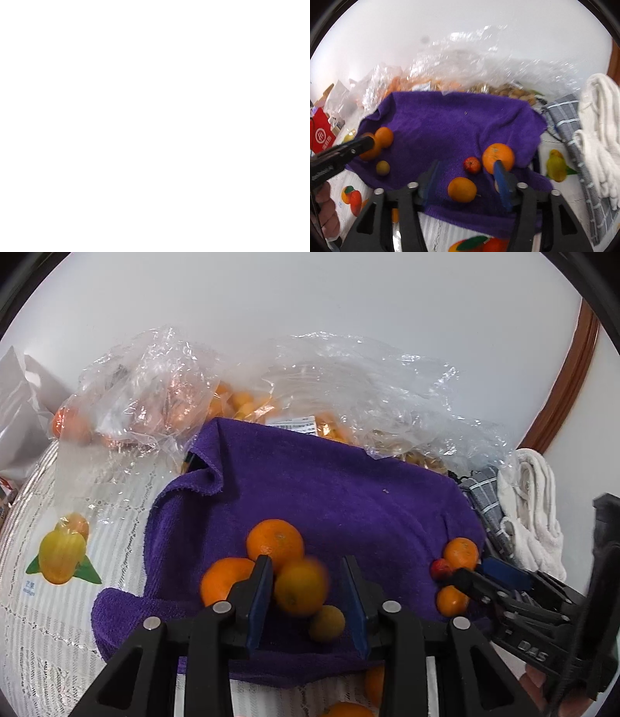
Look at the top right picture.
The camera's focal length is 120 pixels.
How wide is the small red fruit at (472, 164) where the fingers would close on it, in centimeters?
2.3 centimeters
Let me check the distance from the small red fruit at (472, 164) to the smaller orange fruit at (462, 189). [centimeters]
3.8 centimeters
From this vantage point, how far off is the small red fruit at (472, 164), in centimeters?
14.7 centimeters
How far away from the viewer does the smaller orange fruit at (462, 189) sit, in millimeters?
118 millimeters
